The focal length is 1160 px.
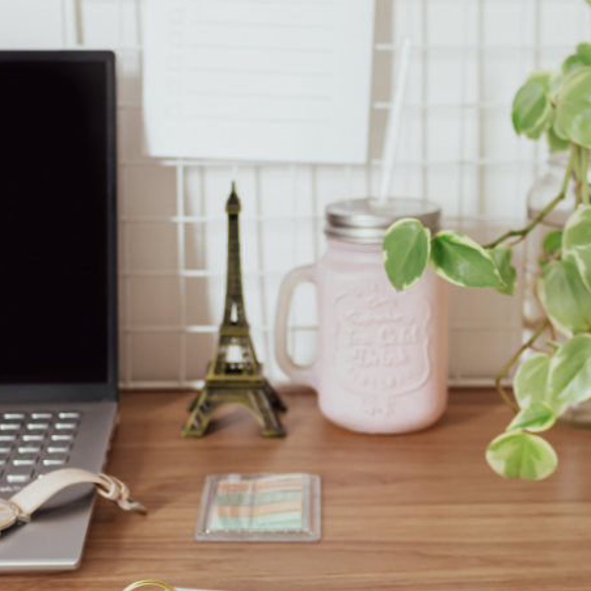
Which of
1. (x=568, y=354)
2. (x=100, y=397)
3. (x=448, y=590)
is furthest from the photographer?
(x=100, y=397)

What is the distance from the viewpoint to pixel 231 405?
3.17 ft

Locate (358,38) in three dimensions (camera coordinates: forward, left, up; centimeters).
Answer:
(97, -5, 22)

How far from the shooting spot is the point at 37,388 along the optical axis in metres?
0.92

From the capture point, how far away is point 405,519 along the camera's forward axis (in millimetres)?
755

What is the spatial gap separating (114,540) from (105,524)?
27 millimetres

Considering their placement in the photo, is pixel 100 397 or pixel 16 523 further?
pixel 100 397

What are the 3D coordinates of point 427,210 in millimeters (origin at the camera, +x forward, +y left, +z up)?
(901, -103, 66)

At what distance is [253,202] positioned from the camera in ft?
3.31

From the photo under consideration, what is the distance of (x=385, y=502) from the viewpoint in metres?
0.78

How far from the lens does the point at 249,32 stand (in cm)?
98

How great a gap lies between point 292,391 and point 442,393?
151 millimetres

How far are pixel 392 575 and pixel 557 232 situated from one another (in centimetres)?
31

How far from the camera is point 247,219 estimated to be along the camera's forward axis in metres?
1.01

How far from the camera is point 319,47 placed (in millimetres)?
976

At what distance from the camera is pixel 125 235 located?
101 cm

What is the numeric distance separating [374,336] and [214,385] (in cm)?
14

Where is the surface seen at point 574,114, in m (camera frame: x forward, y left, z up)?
(0.81, -0.19, 0.13)

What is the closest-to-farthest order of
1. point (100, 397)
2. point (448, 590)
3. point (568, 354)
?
point (448, 590) < point (568, 354) < point (100, 397)

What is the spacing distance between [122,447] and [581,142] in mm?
409

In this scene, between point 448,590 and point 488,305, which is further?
point 488,305

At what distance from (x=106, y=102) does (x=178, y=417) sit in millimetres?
263

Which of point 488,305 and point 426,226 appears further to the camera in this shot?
point 488,305
